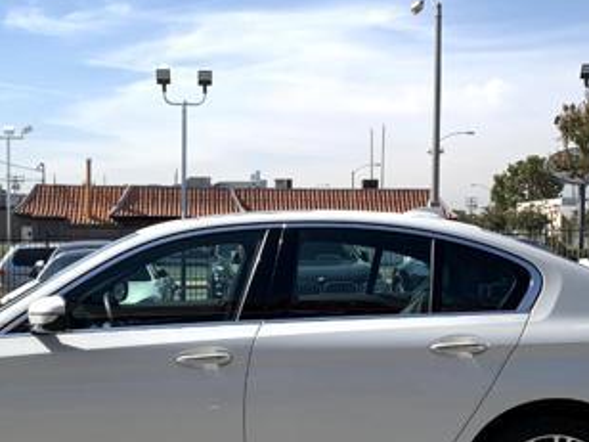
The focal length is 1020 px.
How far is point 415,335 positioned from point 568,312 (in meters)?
0.70

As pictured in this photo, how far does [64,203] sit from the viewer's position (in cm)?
5135

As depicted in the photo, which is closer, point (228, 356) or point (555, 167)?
point (228, 356)

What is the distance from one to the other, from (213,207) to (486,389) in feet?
148

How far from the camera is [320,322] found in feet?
14.6

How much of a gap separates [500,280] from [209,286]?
1.31 metres

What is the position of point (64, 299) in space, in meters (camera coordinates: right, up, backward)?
(-1.00, -0.34, -4.35)

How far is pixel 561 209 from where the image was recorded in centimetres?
7946

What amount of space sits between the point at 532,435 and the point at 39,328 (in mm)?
2174

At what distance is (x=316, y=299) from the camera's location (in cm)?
453

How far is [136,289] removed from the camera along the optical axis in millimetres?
4484

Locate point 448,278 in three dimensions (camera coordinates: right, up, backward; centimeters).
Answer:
(69, -26, -463)

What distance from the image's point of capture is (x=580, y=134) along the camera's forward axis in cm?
3705

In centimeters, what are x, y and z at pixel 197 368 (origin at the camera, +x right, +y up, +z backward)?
(-41, -62, -428)

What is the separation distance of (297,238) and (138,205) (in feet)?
151

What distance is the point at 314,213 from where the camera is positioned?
4792mm

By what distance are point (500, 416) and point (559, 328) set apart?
18.3 inches

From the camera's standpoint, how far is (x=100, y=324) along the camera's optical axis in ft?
14.4

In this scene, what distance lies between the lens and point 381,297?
15.0ft

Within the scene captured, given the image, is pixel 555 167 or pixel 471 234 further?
pixel 555 167
